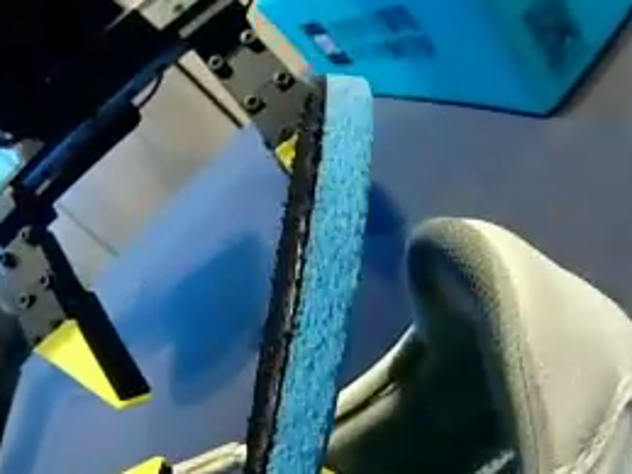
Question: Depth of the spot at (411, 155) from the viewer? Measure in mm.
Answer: 378 mm

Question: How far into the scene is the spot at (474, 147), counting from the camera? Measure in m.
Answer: 0.327 m

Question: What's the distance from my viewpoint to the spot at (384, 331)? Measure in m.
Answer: 0.267 m

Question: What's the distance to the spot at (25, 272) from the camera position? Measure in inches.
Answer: 6.5 in

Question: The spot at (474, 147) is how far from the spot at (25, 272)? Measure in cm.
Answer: 27.5 cm

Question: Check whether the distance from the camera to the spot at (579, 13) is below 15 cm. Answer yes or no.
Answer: No

